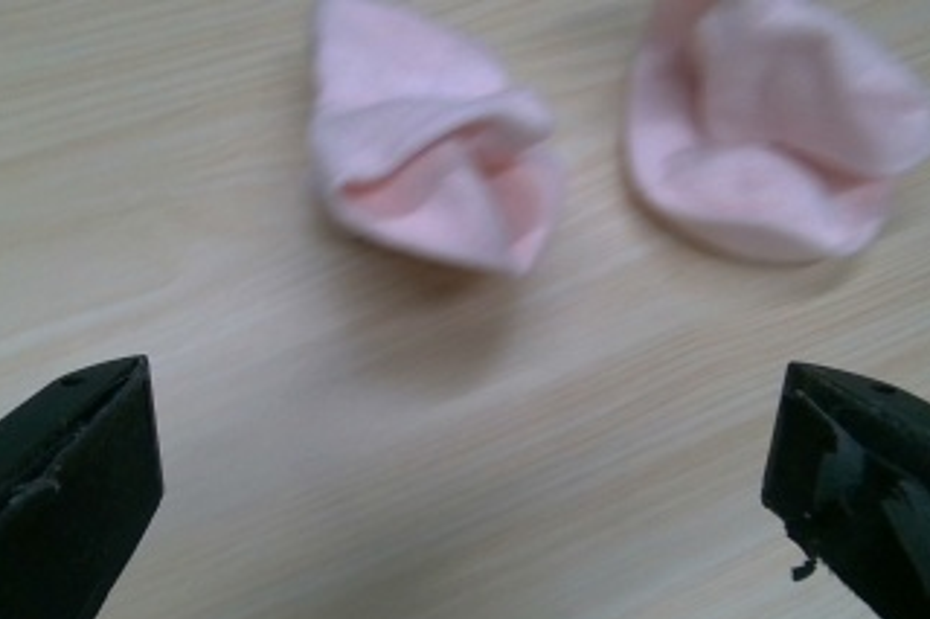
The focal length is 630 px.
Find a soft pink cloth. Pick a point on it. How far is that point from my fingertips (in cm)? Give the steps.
Where the fingertips would meet: at (458, 391), depth ≈ 11.4 cm
Soft pink cloth: at (437, 167), depth ≈ 13.5 cm
Forward = object depth - fingertip depth = 13.5 - 11.4 = 2.1 cm
Right of the fingertips ≈ -0.3 cm
Down from the fingertips ≈ -4.6 cm
Distance = √(forward² + right² + down²) = √(2.1² + (-0.3)² + (-4.6)²) = 5.1 cm
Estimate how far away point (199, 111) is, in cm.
19.8
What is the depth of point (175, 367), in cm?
16.7
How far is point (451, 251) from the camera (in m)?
0.14
